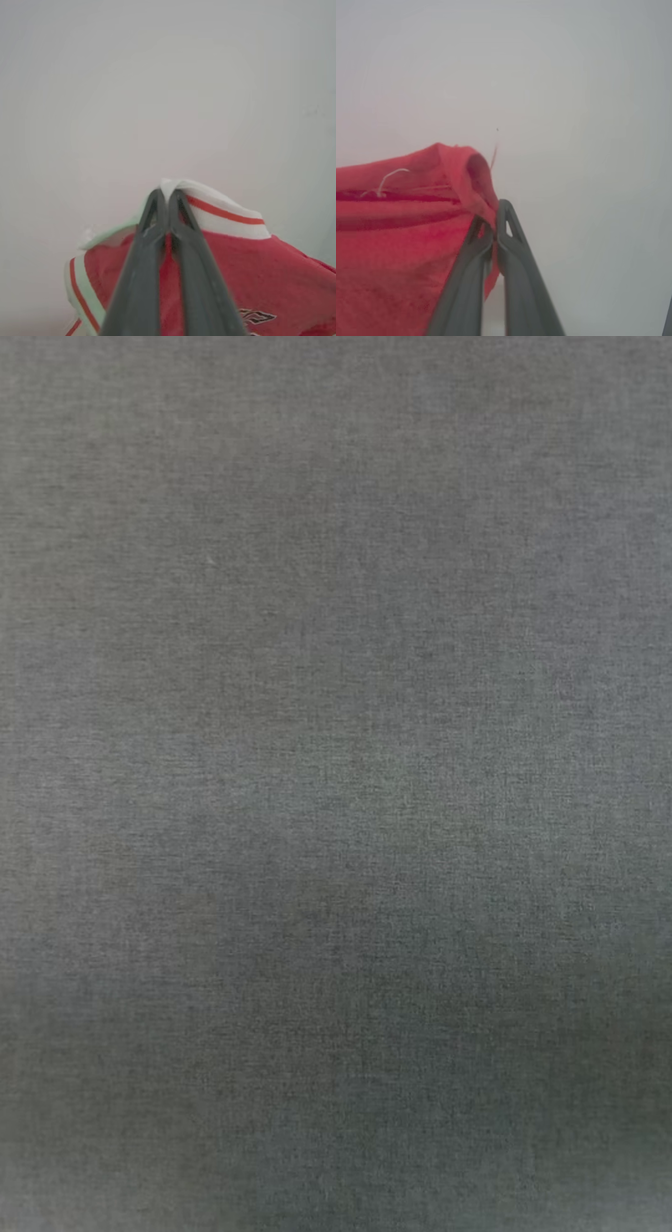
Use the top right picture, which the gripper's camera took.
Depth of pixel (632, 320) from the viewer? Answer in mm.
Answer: About 417 millimeters.
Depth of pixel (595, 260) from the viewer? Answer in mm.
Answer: About 372 millimeters.
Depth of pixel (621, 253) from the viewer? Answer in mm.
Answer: About 370 millimeters.
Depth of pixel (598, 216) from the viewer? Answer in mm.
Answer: About 348 millimeters.
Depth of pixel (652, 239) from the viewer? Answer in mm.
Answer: About 368 millimeters.
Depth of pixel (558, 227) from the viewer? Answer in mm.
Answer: About 351 millimeters.
